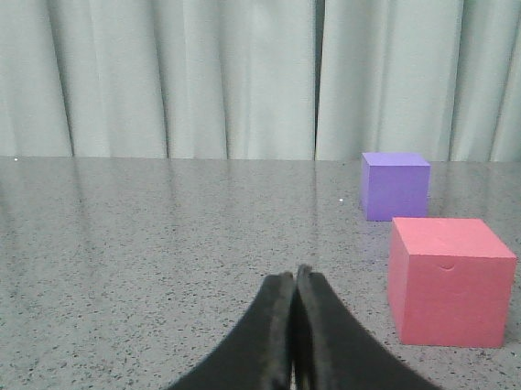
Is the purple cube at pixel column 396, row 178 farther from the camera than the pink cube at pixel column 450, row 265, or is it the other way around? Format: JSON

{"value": "purple cube"}

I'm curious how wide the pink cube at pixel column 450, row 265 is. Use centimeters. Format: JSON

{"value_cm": 7.7}

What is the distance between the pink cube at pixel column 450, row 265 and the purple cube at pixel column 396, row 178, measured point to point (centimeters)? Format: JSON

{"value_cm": 20.9}

